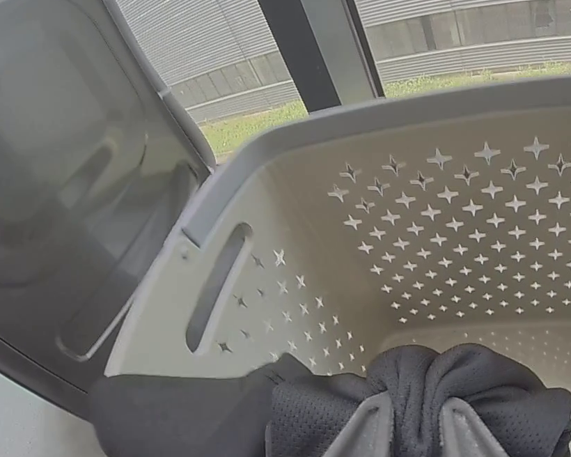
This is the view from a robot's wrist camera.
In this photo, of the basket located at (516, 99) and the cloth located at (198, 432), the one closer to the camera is the cloth.
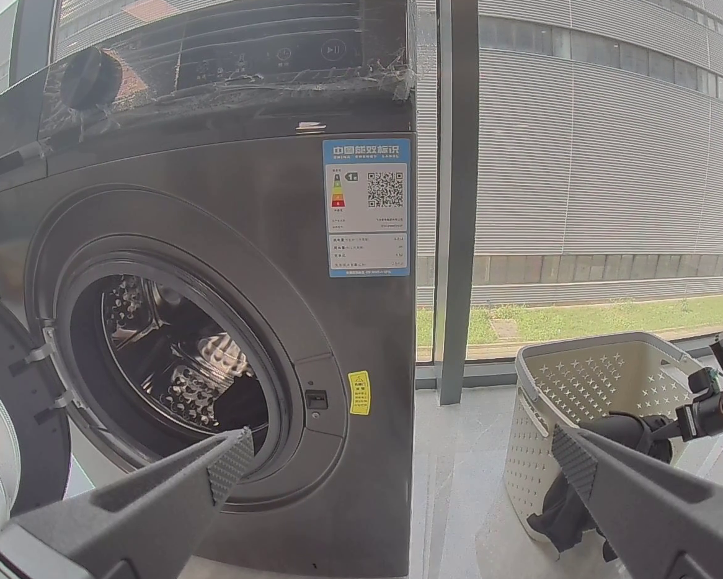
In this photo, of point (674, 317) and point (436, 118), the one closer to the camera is point (436, 118).
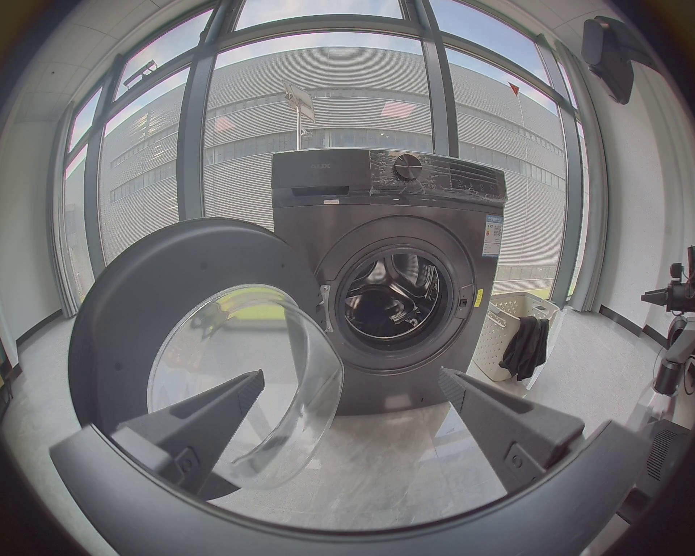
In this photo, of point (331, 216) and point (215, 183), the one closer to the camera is point (331, 216).
